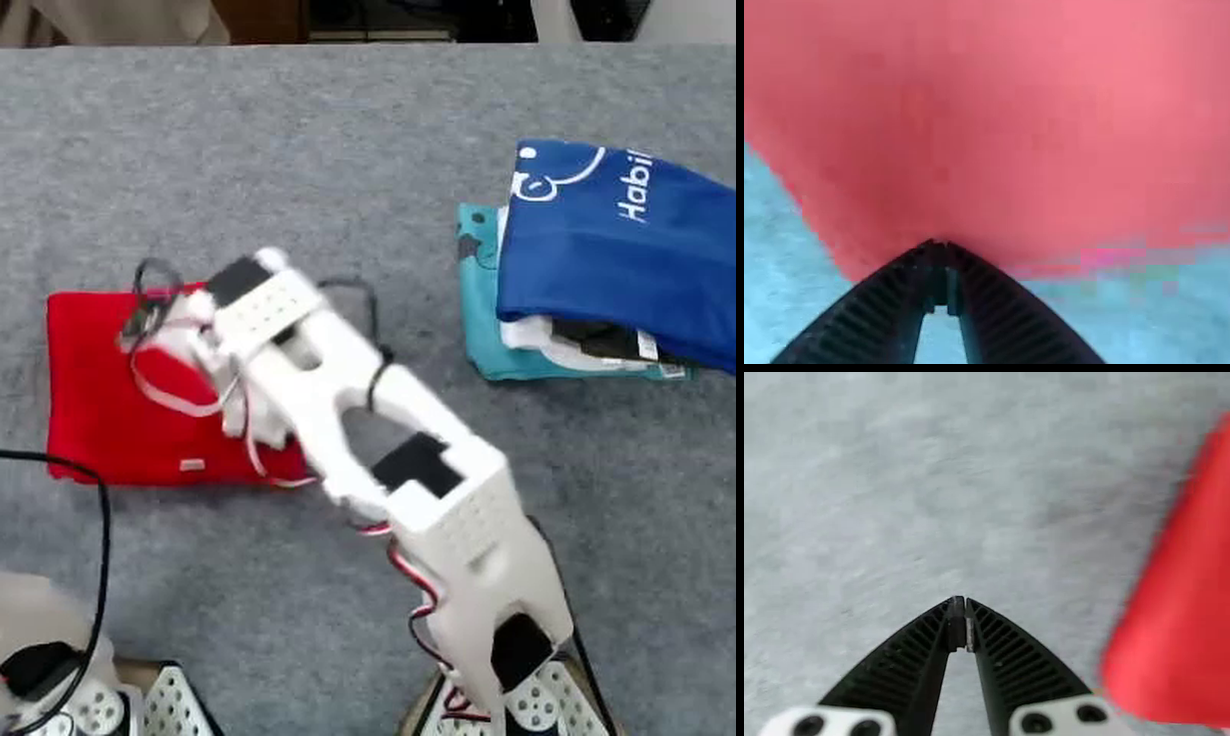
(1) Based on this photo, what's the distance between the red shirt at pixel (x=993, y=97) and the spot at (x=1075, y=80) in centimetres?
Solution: 2.0
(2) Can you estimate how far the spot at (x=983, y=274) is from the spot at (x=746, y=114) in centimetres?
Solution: 7.4
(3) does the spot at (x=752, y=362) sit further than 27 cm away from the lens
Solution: no
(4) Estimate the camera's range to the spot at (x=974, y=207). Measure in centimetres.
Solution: 12.8
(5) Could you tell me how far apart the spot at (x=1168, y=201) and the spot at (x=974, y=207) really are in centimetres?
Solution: 5.1
